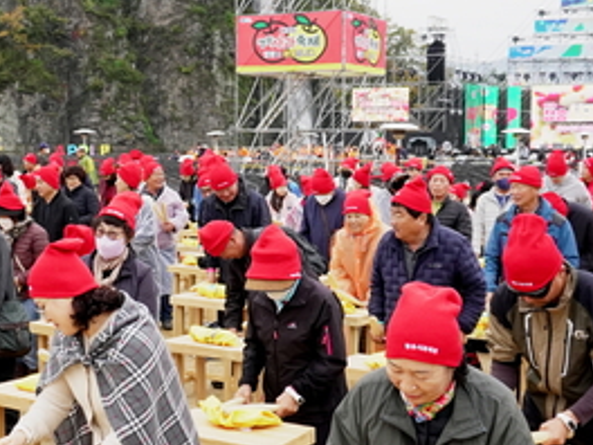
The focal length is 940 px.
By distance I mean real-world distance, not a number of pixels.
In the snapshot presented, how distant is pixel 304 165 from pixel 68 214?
2297 cm

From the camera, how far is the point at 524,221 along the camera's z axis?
3820 millimetres

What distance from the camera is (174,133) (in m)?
48.4

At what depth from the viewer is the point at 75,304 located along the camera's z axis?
11.0 feet

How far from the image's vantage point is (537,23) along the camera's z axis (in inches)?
2372

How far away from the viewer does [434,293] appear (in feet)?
8.91

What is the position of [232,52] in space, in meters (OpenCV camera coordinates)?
(-3.39, -8.76, 49.03)

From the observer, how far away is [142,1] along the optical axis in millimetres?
49559

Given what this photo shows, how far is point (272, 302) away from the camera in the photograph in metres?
4.55

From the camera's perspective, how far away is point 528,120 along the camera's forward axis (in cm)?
5406

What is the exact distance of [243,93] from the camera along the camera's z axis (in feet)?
159

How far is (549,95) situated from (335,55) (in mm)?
20229

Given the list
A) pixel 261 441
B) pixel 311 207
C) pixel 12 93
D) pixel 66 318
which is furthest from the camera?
pixel 12 93

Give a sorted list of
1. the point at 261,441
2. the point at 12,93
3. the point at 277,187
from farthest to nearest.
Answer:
the point at 12,93 → the point at 277,187 → the point at 261,441

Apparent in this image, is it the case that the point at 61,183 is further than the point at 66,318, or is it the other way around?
the point at 61,183

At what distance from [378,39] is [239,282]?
3041cm

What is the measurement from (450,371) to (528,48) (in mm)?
58256

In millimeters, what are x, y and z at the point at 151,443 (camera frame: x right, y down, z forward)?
(-535, 818, 3421)

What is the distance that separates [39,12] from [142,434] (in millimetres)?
45084

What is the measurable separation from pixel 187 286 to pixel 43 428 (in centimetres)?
746

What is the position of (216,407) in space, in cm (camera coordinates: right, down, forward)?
(-40, 91, 461)

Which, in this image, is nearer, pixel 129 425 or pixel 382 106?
pixel 129 425

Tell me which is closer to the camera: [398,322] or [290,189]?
[398,322]
